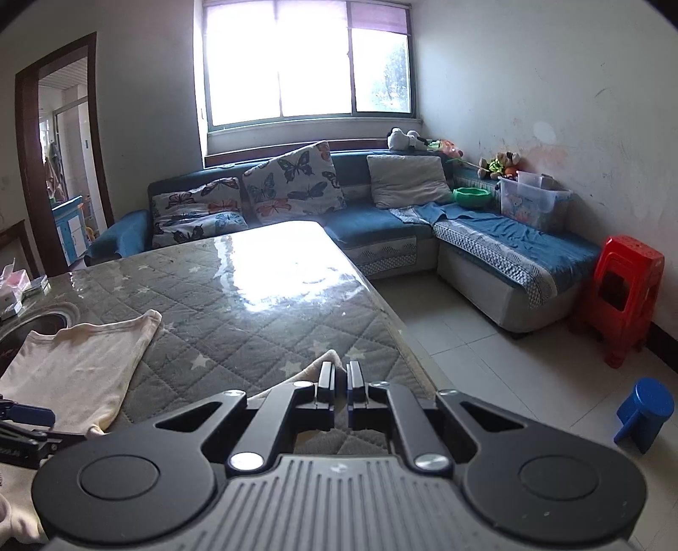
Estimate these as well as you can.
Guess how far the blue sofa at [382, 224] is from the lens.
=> 1.73 metres
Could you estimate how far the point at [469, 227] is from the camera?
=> 1.56 metres
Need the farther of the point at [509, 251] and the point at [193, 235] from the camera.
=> the point at [193, 235]
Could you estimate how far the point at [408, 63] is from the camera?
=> 2.60 metres
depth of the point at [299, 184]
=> 1.96 metres
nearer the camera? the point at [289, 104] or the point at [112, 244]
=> the point at [112, 244]
